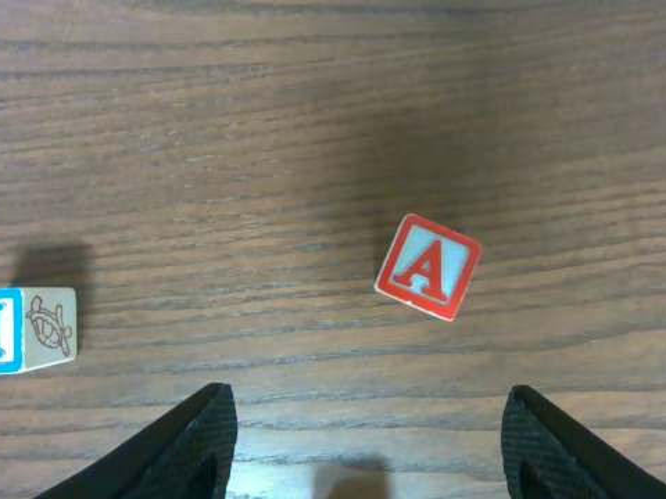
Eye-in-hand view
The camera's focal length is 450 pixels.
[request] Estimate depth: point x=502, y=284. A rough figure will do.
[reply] Roughly 7 inches
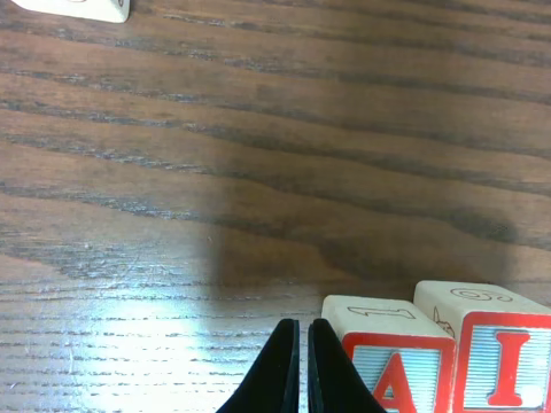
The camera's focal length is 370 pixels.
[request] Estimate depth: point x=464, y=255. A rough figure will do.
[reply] Roughly 5 inches
